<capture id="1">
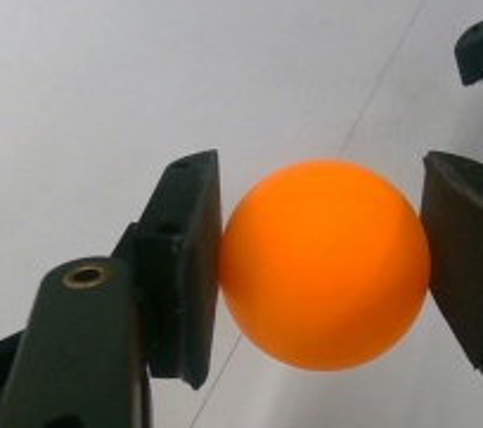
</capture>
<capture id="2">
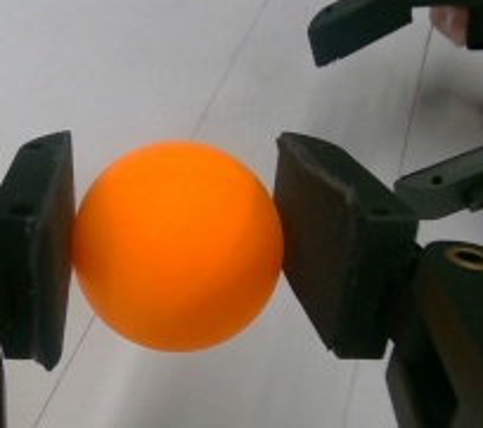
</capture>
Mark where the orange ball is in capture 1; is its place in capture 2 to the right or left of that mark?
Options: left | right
left
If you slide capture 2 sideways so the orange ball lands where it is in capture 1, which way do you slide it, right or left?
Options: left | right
right
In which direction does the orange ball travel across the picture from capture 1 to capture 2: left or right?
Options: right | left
left
